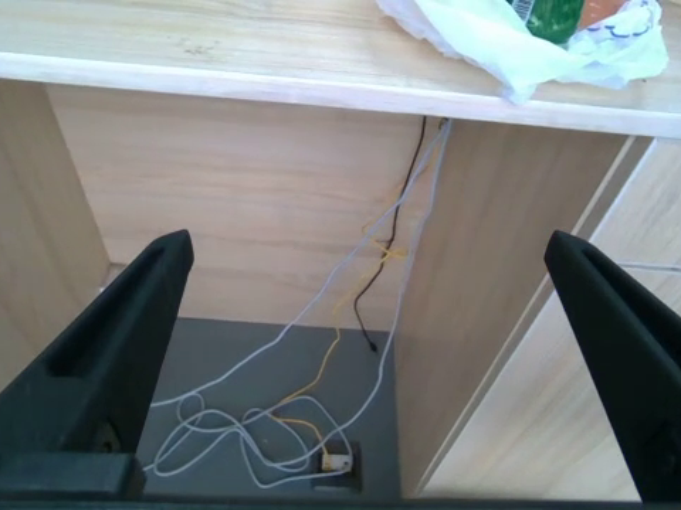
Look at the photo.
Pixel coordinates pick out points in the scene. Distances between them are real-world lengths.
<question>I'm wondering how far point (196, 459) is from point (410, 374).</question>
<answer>21.4 inches</answer>
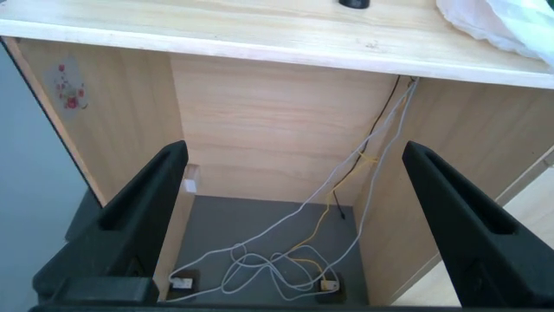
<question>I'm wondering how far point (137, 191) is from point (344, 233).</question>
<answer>50.0 inches</answer>
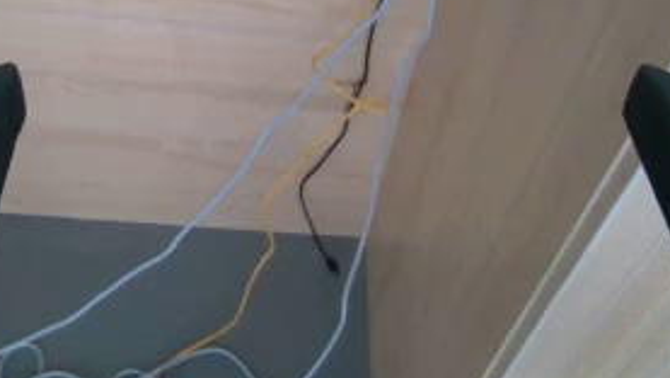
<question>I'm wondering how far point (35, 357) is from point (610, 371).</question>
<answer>33.7 inches</answer>
